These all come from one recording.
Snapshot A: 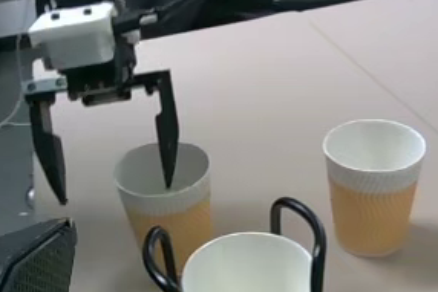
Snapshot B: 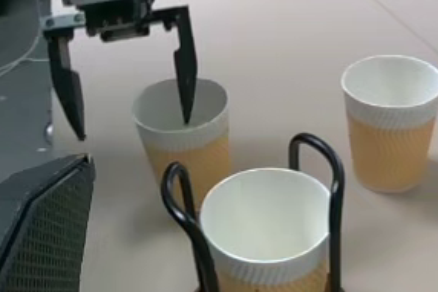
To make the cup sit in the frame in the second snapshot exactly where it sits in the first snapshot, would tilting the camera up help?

Yes

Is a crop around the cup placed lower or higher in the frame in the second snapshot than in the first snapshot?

Higher

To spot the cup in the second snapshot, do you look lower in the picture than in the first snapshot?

No

